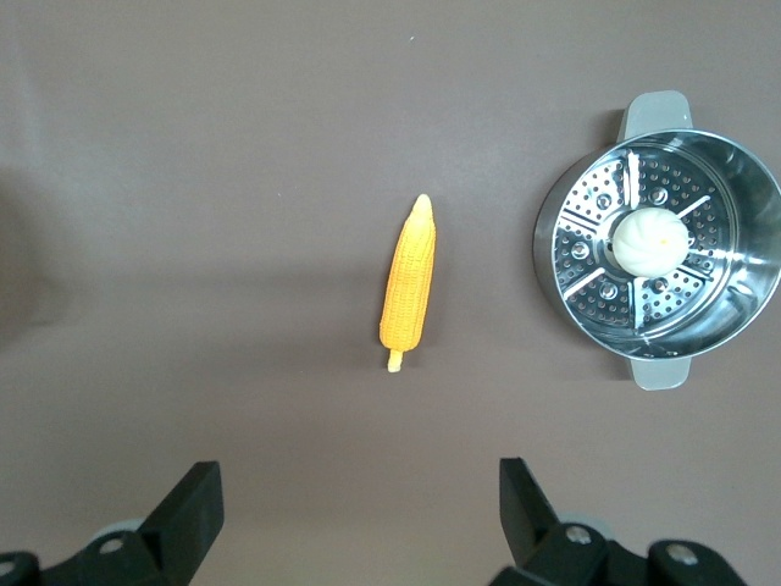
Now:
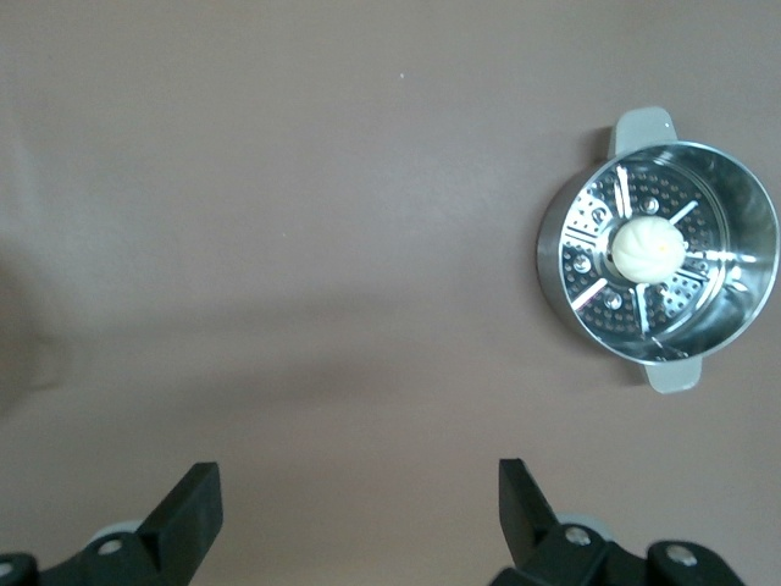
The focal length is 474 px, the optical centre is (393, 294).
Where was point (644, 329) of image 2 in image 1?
[638, 323]
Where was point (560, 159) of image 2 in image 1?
[569, 139]
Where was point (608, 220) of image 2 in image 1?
[613, 207]
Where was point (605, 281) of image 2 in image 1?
[603, 270]
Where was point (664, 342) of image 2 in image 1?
[654, 339]
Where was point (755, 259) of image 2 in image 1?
[763, 262]
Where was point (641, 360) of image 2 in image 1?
[629, 355]
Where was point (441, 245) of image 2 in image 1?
[436, 219]
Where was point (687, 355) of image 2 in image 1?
[677, 354]
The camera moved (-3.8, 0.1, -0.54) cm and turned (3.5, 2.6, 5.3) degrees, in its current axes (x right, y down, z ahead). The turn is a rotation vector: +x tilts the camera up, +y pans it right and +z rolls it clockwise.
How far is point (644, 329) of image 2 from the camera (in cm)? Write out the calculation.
Same point in image 1: (638, 323)
Lens distortion: small
Corrected for the turn = (638, 323) rotated by (-3.5, -2.6, -5.3) degrees = (615, 330)
Parallax in x = 615 - 644 = -29 px
Pixels from centre = 615 - 393 = 222 px
Depth = (focal length * move right - pixels from centre * move ahead) / parallax = (474 * (-3.8) - 222 * (-0.54)) / (-29) = (-1801.2 - (-119.88)) / (-29) = -1681.32 / (-29) = 58.0 cm
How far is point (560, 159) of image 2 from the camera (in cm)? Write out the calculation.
Same point in image 1: (569, 139)
Lens distortion: small
Corrected for the turn = (569, 139) rotated by (-3.5, -2.6, -5.3) degrees = (529, 158)
Parallax in x = 529 - 560 = -31 px
Pixels from centre = 529 - 393 = 136 px
Depth = (focal length * move right - pixels from centre * move ahead) / parallax = (474 * (-3.8) - 136 * (-0.54)) / (-31) = (-1801.2 - (-73.44)) / (-31) = -1727.76 / (-31) = 55.7 cm
